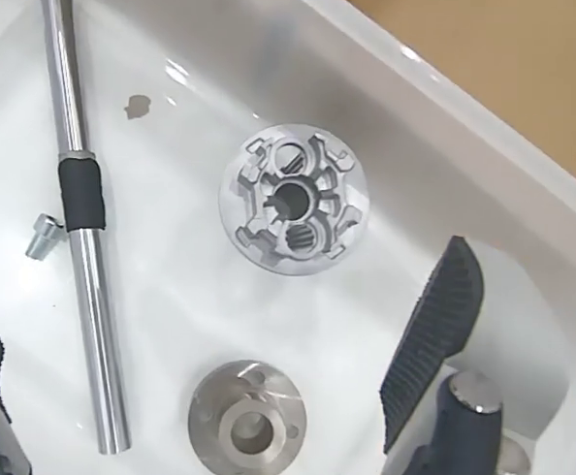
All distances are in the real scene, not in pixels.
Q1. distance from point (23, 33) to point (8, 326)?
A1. 14.7 centimetres

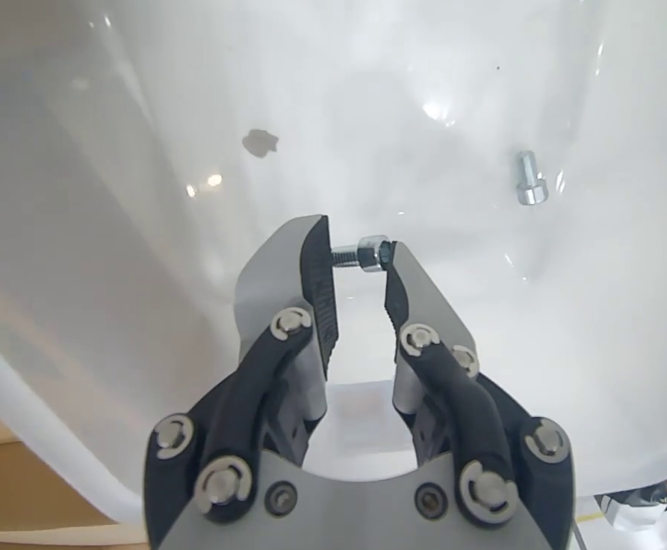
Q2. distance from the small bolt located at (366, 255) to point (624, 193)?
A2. 13.3 centimetres

